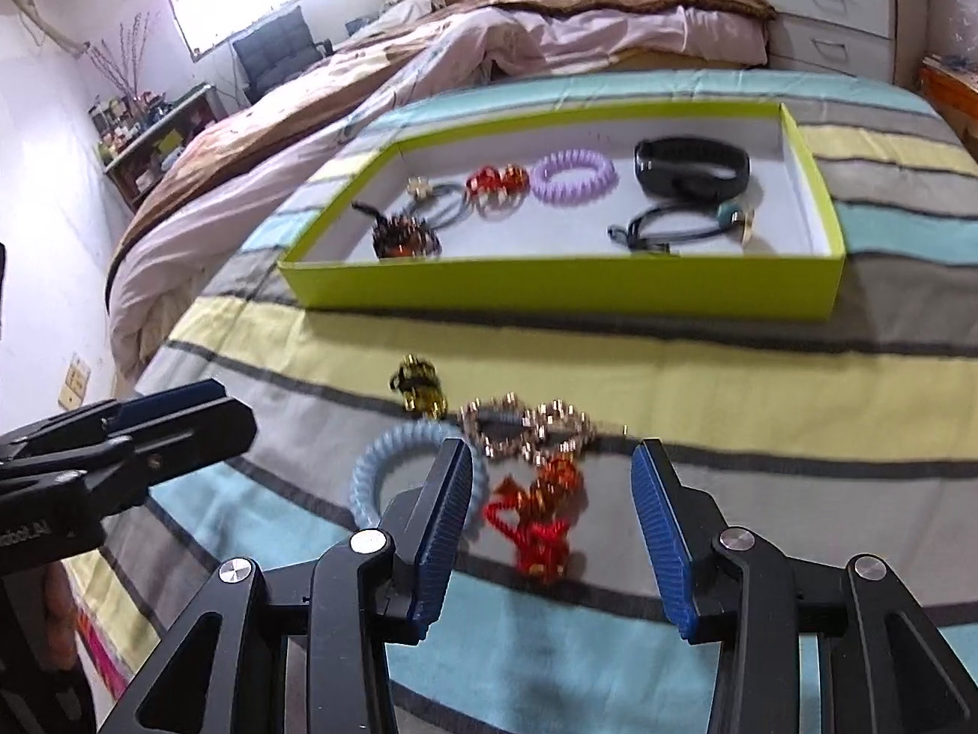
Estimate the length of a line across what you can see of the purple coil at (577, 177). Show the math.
True span ≈ 5.3 cm
Opposite edges: (530, 181), (619, 174)
Span in the image = √((619 − 530)² + (181 − 174)²) = 89 px
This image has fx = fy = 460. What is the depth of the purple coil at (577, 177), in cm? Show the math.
Depth = focal length × true span / span in the image = 460 × 5.3 / 89 = 27.4 cm
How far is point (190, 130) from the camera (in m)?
1.81
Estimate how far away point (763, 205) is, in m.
0.21
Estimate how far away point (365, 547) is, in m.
0.07
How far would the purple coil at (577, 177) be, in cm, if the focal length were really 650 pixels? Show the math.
Depth = focal length × true span / span in the image = 650 × 5.3 / 89 = 38.7 cm
